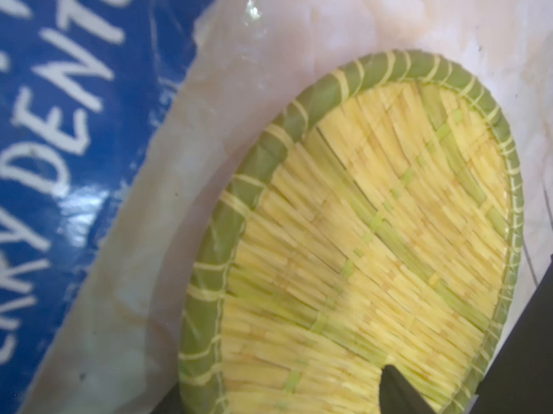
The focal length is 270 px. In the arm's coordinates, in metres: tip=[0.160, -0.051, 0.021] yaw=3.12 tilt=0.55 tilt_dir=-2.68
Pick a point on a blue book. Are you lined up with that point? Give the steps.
Blue book: at (23, 176)
Spot straight below the gripper: (269, 356)
Error right in the picture: about -0.056 m
Error up in the picture: about 0.069 m
Picture right, in the arm's axes = (cos(yaw), sin(yaw)) = (cos(3.12), sin(3.12)) = (-1.000, 0.022)
Picture up, in the arm's axes = (-sin(yaw), cos(yaw)) = (-0.022, -1.000)
Move = error right * picture right + error up * picture up = -0.056 * (-1.000, 0.022) + 0.069 * (-0.022, -1.000) = (0.054, -0.070) m
Target = tip + move = (0.160, -0.051) + (0.054, -0.070) = (0.214, -0.121) m
Length of the move = sqrt(0.054^2 + (-0.070)^2) = 0.088 m
Lined up (within 0.02 m)? 0.088 >= 0.02, so no
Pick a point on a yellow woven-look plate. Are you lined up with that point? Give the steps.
Yellow woven-look plate: at (365, 246)
Spot straight below the gripper: (269, 356)
Error right in the picture: about 0.048 m
Error up in the picture: about 0.037 m
Picture right, in the arm's axes = (cos(yaw), sin(yaw)) = (cos(3.12), sin(3.12)) = (-1.000, 0.022)
Picture up, in the arm's axes = (-sin(yaw), cos(yaw)) = (-0.022, -1.000)
Move = error right * picture right + error up * picture up = 0.048 * (-1.000, 0.022) + 0.037 * (-0.022, -1.000) = (-0.049, -0.036) m
Target = tip + move = (0.160, -0.051) + (-0.049, -0.036) = (0.111, -0.087) m
Length of the move = sqrt((-0.049)^2 + (-0.036)^2) = 0.061 m
Lined up (within 0.02 m)? 0.061 >= 0.02, so no
